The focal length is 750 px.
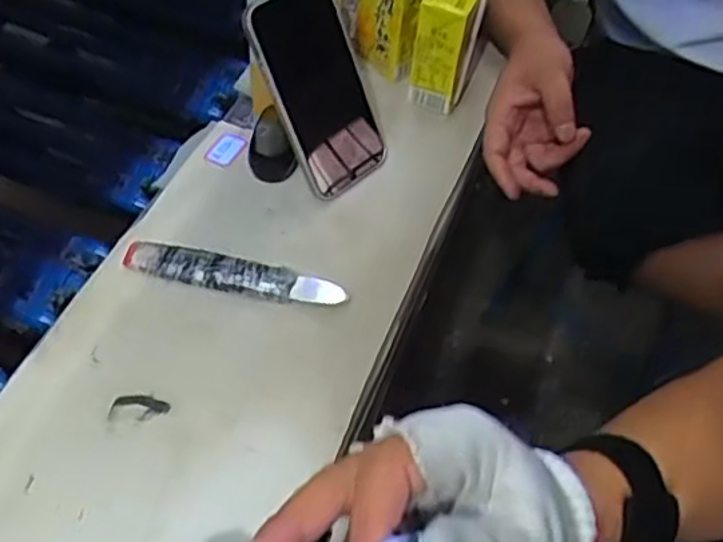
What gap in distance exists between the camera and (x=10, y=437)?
47.5 cm

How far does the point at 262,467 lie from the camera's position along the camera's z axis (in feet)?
1.569

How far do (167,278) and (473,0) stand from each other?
13.02 inches

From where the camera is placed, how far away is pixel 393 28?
0.667 meters

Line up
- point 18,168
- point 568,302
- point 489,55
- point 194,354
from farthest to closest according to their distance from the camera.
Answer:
1. point 568,302
2. point 18,168
3. point 489,55
4. point 194,354

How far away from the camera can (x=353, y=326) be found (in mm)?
544

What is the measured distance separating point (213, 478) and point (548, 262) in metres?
1.032

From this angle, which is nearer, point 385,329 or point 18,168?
point 385,329

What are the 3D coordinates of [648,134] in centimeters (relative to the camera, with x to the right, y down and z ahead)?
(33.5, -16.0, 87.3)

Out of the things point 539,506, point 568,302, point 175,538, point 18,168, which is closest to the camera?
point 539,506

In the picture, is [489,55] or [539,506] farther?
[489,55]

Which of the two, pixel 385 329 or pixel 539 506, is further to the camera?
pixel 385 329

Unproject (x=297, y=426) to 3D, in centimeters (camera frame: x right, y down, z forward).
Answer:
(-4.3, 10.4, 50.1)

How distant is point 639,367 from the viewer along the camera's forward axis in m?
1.271

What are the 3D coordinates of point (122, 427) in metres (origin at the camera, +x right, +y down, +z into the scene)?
(-0.156, 0.102, 0.487)

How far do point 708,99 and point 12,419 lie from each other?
2.541 ft

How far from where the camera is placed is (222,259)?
1.807 feet

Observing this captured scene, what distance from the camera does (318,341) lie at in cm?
53.5

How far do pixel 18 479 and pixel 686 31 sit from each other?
2.493 ft

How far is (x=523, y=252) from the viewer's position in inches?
54.20

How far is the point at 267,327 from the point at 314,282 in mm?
47

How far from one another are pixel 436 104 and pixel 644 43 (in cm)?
33.8

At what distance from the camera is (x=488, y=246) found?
1368 mm
